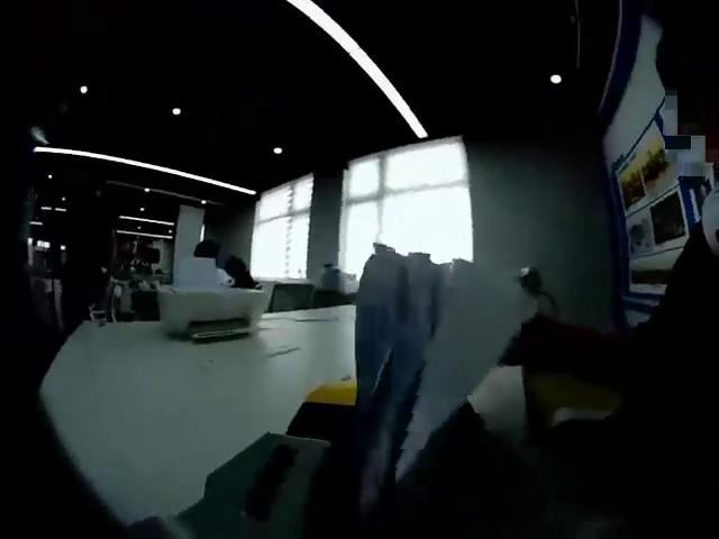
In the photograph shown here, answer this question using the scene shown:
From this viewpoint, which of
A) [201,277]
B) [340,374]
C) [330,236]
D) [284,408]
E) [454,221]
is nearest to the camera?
[284,408]

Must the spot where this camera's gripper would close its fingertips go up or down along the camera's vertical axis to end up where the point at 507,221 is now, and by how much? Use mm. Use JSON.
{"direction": "up", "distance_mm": 537}

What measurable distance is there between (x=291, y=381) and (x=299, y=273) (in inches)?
128.12

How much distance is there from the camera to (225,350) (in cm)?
50.4

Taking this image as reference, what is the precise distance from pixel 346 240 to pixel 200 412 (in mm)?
3007

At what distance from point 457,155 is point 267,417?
9.496 ft

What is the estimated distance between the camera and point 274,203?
3.964 m

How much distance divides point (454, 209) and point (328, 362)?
91.46 inches

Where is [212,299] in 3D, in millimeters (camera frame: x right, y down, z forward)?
(-561, 100, 650)

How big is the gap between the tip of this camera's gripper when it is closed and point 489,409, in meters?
0.295

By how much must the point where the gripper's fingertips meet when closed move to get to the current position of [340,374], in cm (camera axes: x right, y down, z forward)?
(-7.9, 17.2, 34.0)

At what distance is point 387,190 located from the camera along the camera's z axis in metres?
2.904

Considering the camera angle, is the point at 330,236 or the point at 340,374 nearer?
the point at 340,374

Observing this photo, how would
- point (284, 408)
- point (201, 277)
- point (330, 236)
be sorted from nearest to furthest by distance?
point (284, 408) → point (201, 277) → point (330, 236)

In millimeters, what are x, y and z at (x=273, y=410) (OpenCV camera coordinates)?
(-159, 211, 283)

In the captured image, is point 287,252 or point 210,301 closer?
point 210,301

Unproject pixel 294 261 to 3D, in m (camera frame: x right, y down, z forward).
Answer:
(-1.323, -0.131, 3.547)

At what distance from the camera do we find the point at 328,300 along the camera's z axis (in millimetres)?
2571

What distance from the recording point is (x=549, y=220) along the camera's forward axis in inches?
74.68

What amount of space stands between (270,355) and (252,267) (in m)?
4.249

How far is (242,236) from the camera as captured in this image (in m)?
4.433

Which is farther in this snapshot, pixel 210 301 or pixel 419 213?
pixel 419 213

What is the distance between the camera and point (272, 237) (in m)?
3.893

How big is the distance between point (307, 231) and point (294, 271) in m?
0.641

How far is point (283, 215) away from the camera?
3791 millimetres

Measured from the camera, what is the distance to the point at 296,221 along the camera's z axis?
3615 mm

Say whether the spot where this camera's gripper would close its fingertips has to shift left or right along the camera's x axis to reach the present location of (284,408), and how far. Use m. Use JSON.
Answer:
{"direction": "left", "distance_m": 0.142}
